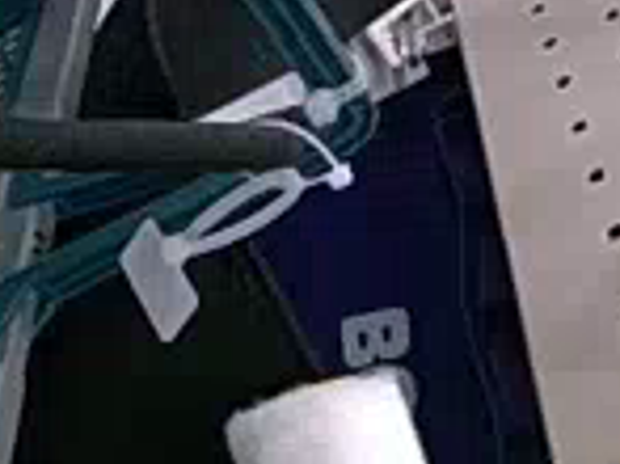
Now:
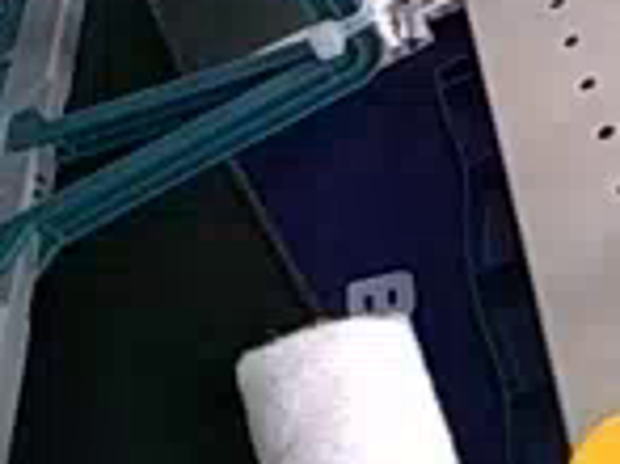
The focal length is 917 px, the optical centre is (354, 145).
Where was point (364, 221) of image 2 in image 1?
[361, 257]
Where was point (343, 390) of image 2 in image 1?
[329, 454]
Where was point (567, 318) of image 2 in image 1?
[557, 365]
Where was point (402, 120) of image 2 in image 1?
[399, 155]
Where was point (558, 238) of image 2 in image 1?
[549, 283]
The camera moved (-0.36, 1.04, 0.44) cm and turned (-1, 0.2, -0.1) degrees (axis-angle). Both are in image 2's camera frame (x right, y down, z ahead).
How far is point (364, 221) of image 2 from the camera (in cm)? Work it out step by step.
Match in image 1: (361, 257)
Lens distortion: small
Without the rotation = (361, 257) rotated by (1, -0.2, 0.1) degrees = (358, 241)
Disparity in y = 241 - 221 = 20 px
Pixels from centre = 241 - 145 = 96 px
Depth = (focal length × move down - pixels from centre × move ahead) / disparity = (917 × 1.04 - 96 × 0.44) / 20 = (953.68 - 42.24) / 20 = 911.44 / 20 = 45.6 cm
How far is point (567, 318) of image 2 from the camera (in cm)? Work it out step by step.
Match in image 1: (557, 365)
Lens distortion: small
Without the rotation = (557, 365) rotated by (1, -0.2, 0.1) degrees = (552, 348)
Disparity in y = 348 - 318 = 30 px
Pixels from centre = 348 - 145 = 203 px
Depth = (focal length × move down - pixels from centre × move ahead) / disparity = (917 × 1.04 - 203 × 0.44) / 30 = (953.68 - 89.32) / 30 = 864.36 / 30 = 28.8 cm
